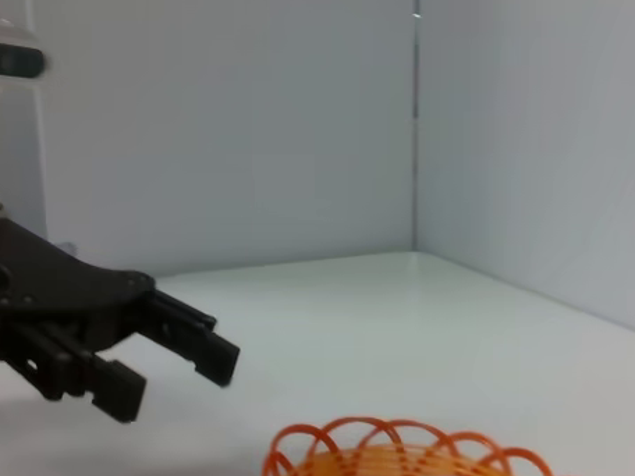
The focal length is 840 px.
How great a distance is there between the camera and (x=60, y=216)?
2.674ft

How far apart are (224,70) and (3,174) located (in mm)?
354

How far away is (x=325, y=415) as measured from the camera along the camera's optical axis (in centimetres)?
51.6

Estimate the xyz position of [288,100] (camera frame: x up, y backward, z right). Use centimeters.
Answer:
(14.4, -88.2, -3.0)

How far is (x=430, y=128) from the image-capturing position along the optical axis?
921 mm

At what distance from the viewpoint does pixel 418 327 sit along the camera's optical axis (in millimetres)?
684

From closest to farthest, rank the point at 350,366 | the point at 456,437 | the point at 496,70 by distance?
the point at 456,437
the point at 350,366
the point at 496,70

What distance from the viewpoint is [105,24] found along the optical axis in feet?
2.613

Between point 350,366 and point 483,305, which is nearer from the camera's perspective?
point 350,366

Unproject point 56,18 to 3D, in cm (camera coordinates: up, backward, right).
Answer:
(20.2, -78.0, -24.1)

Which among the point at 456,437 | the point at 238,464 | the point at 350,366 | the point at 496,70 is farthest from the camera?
the point at 496,70

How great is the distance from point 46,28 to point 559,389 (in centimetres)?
54.8

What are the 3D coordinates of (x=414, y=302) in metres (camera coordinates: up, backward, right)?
(-0.058, -0.752, 0.086)

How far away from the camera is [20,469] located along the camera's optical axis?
0.454 metres

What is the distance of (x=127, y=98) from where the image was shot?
817mm

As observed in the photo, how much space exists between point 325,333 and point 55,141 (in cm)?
33.1

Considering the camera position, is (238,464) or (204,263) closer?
(238,464)

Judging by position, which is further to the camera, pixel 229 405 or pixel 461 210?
pixel 461 210

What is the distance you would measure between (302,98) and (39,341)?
1.910 ft

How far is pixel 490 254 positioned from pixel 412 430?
37.8 centimetres

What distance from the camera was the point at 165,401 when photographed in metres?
0.540

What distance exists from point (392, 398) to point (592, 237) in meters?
0.266

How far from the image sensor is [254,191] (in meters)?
0.885
